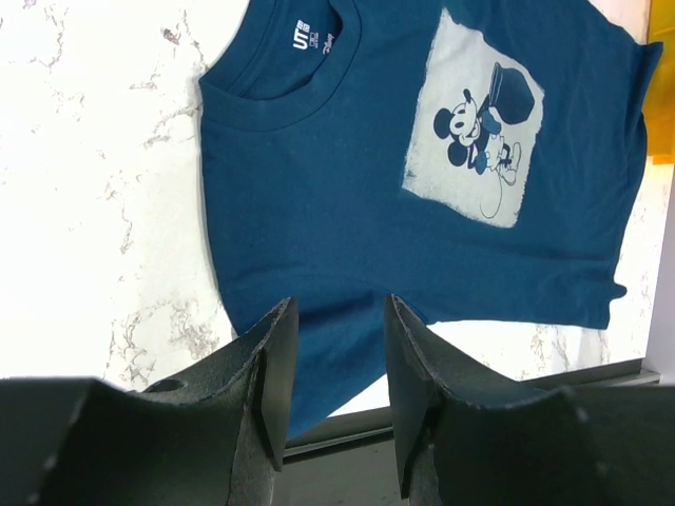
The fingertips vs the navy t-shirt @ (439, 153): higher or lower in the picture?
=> In the picture, the fingertips appear lower than the navy t-shirt @ (439, 153).
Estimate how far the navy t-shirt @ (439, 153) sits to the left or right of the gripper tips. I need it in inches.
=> I'd say 3.8 inches right.
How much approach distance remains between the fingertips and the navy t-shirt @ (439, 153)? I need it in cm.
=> Roughly 25.1 centimeters.
